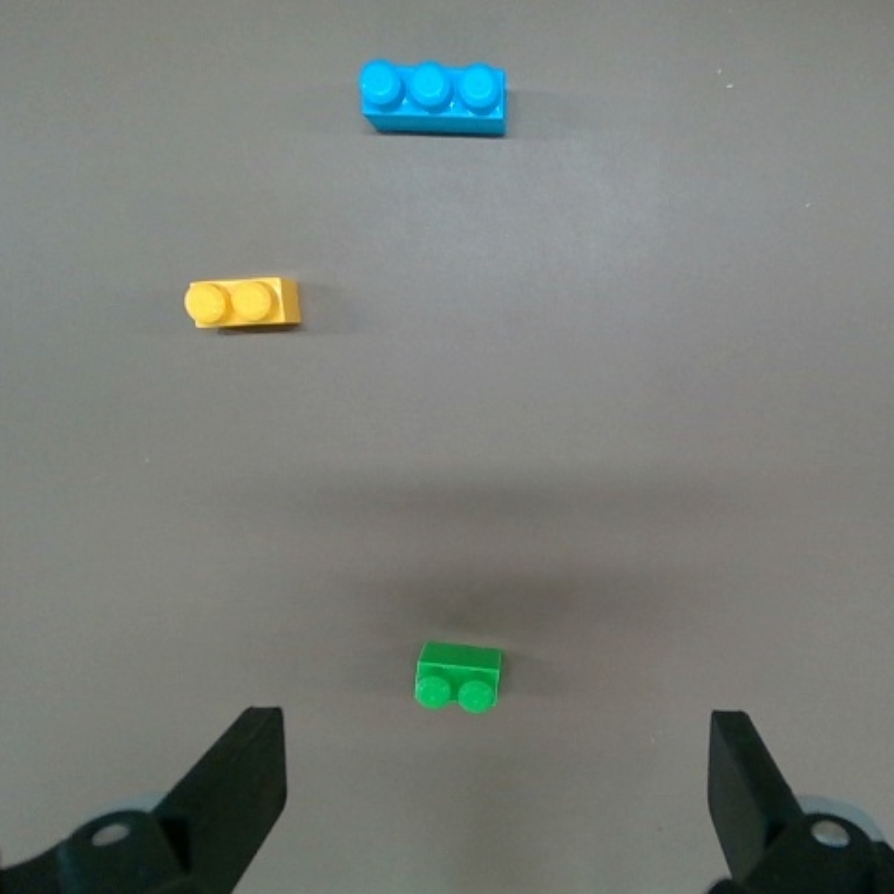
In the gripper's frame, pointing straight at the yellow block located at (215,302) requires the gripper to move up.
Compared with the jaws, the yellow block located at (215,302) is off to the left.
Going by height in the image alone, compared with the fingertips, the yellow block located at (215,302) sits higher.
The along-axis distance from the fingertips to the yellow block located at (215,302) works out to 0.33 m.
